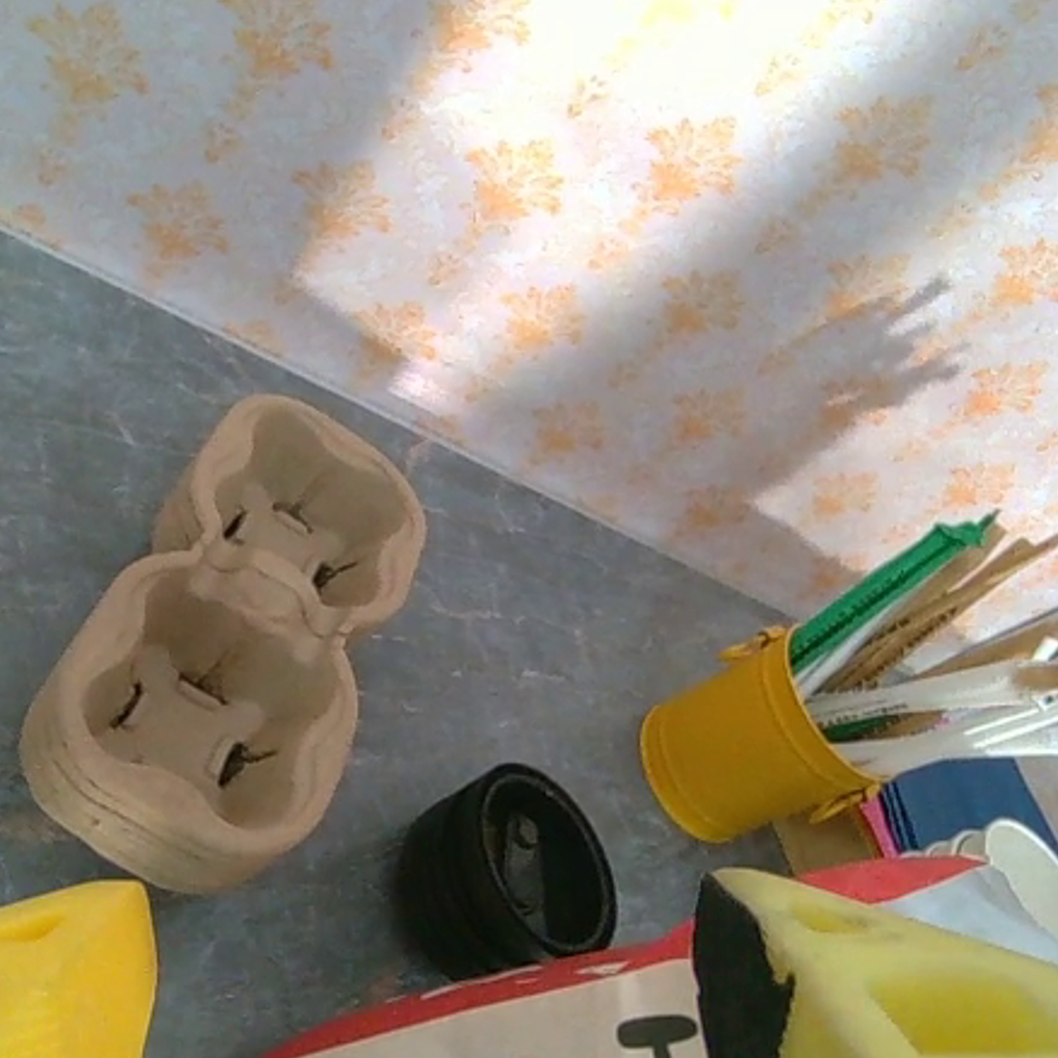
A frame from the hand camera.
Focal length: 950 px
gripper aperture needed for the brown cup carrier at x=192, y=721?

Just about 10.4 cm.

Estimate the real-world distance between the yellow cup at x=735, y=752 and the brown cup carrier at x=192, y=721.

31.3 cm

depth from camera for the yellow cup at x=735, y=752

Looks like 53.1 cm.

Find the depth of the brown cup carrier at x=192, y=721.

37.6 cm, roughly.

